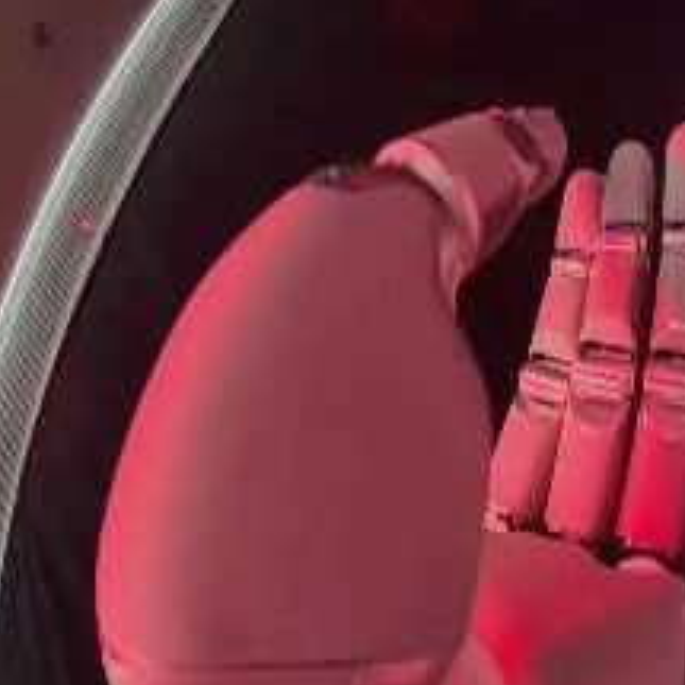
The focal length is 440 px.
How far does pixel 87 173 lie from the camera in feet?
4.754

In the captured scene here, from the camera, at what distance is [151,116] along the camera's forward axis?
5.031ft

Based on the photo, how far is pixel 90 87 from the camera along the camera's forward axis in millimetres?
1412

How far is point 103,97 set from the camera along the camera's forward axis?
4.680 ft

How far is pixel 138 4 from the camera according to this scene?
1435 millimetres
